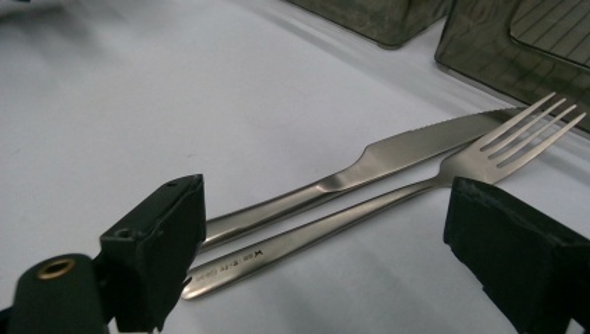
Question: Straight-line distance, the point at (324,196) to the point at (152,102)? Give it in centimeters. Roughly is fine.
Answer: 14 centimetres

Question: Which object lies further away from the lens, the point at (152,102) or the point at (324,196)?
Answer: the point at (152,102)

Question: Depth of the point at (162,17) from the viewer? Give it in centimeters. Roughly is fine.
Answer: 28 centimetres

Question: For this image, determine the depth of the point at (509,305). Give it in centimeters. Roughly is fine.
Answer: 7 centimetres

